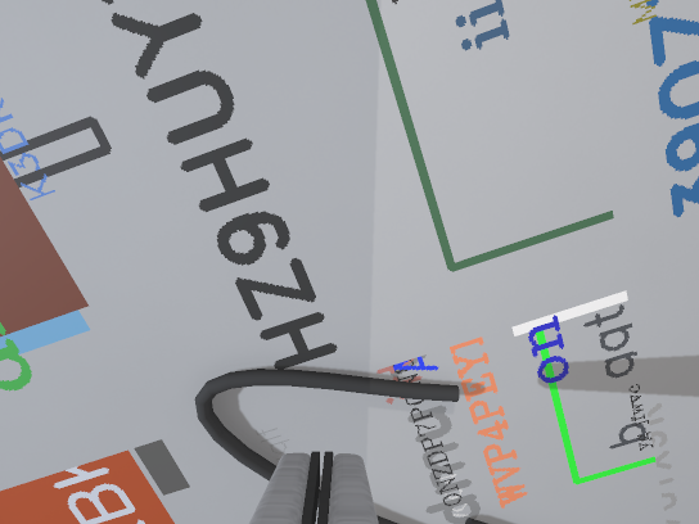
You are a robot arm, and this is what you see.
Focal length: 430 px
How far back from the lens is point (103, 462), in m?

0.140 meters

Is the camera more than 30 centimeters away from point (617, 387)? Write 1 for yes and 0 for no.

0

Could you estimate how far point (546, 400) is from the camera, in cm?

13.3 centimeters

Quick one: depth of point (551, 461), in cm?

14.1 centimeters

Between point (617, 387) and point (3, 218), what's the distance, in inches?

7.1 inches

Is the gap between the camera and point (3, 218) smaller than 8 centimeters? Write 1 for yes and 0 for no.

0

